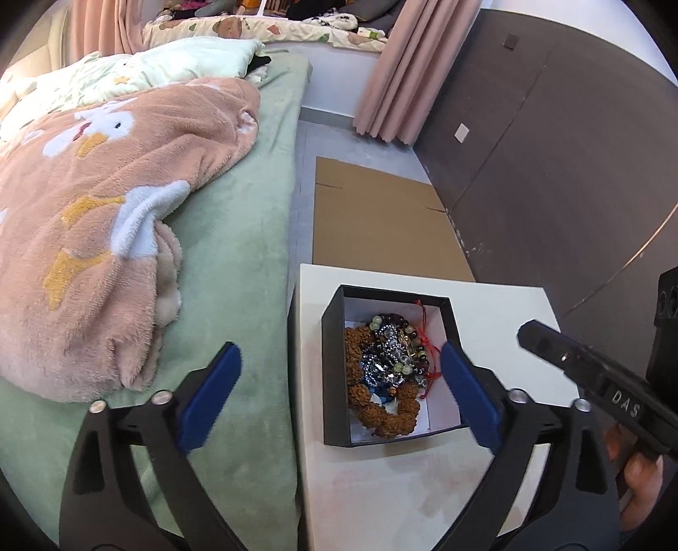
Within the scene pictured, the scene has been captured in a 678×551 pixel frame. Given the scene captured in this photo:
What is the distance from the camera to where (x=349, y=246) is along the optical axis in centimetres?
94.3

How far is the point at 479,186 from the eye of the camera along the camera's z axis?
1.04 metres

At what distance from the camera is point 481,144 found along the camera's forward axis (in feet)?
3.29

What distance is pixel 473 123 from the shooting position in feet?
3.41

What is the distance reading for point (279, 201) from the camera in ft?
1.11

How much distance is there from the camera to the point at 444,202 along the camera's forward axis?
1298 millimetres

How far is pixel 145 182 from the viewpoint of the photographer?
197 mm

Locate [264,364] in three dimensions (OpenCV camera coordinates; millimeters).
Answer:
(-64, 80, 209)

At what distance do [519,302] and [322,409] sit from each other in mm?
346

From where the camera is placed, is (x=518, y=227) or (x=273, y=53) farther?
(x=273, y=53)

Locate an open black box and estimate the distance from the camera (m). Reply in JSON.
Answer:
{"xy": [335, 373], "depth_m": 0.178}

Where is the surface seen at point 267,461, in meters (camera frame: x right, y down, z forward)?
(-0.057, 0.149, 0.159)

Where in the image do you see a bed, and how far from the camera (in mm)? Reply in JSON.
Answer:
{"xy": [246, 263], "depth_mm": 259}

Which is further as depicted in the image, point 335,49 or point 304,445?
point 335,49

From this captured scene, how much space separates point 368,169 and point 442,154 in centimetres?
46.9

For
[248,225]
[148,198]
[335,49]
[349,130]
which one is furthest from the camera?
[349,130]

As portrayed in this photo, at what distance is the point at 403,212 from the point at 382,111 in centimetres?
69.3

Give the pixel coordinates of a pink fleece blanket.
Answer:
[98,221]

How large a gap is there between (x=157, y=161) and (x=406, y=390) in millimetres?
343

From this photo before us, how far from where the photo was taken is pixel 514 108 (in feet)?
2.52

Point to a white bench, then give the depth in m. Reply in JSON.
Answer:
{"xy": [424, 488], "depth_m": 0.167}
